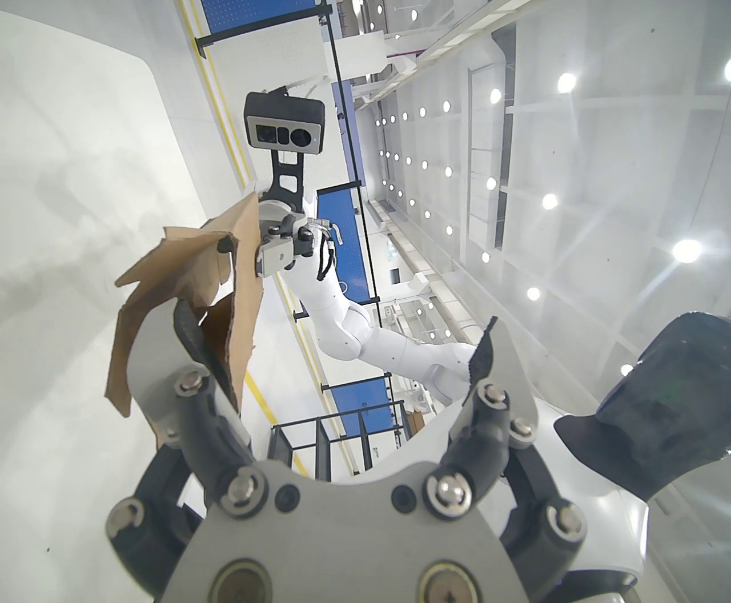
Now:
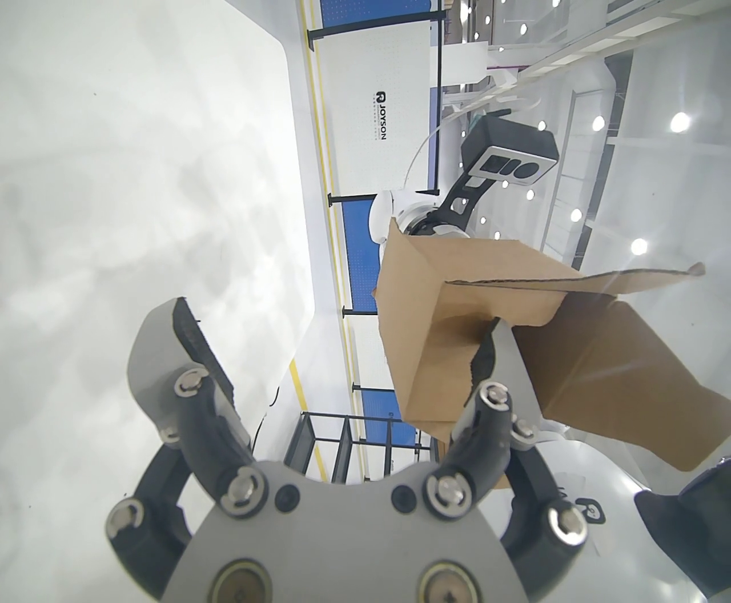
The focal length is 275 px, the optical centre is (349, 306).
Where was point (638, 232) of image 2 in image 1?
[546, 188]
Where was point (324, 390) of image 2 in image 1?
[291, 398]
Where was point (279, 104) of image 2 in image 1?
[151, 119]
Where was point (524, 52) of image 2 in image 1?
[418, 37]
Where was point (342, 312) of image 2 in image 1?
[294, 316]
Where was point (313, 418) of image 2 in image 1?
[285, 429]
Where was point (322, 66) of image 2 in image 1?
[218, 72]
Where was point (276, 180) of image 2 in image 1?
[162, 196]
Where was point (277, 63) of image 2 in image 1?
[141, 78]
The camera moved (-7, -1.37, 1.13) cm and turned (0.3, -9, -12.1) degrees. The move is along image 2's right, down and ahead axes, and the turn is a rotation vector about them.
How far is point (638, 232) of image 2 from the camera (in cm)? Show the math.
In image 1: (546, 188)
Lens distortion: too large to triangulate
Depth by eye ~ 312.4 cm
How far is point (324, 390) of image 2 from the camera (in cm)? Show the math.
In image 1: (291, 398)
Lens distortion: small
Without the rotation = (291, 398) rotated by (-0.3, 9, 12.1) degrees = (317, 388)
Parallax in x = 317 - 324 = -7 px, too small to triangulate
Depth by eye ~ 283.5 cm
